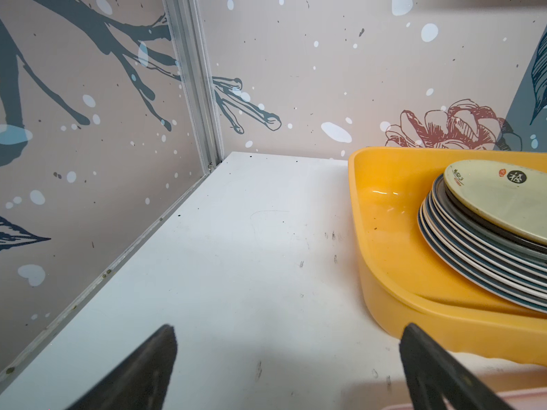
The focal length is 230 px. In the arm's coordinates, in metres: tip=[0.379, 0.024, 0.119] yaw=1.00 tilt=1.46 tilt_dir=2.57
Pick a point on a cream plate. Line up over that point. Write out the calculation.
Cream plate: pixel (530, 204)
Where the gripper would land: below the picture
Error right in the picture ~ 0.260 m
Error up in the picture ~ 0.150 m
Picture right, in the arm's axes = (cos(yaw), sin(yaw)) = (cos(1.00), sin(1.00)) = (0.540, 0.841)
Picture up, in the arm's axes = (-sin(yaw), cos(yaw)) = (-0.841, 0.540)
Move = error right * picture right + error up * picture up = 0.260 * (0.540, 0.841) + 0.150 * (-0.841, 0.540) = (0.014, 0.300) m
Target = tip + move = (0.379, 0.024) + (0.014, 0.300) = (0.393, 0.324) m
Length of the move = sqrt(0.014**2 + 0.300**2) = 0.300 m
Lined up before moving (within 0.02 m)? 0.300 >= 0.02, so no
